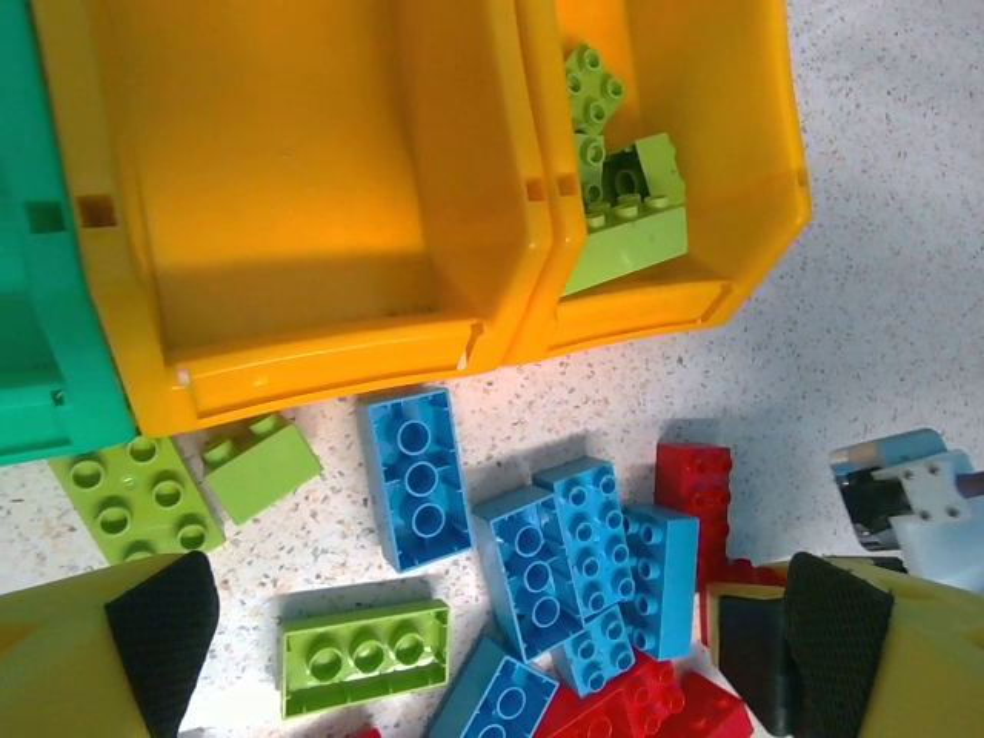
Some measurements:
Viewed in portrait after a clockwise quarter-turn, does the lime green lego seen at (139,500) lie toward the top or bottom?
Top.
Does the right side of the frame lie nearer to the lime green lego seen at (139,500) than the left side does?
No.
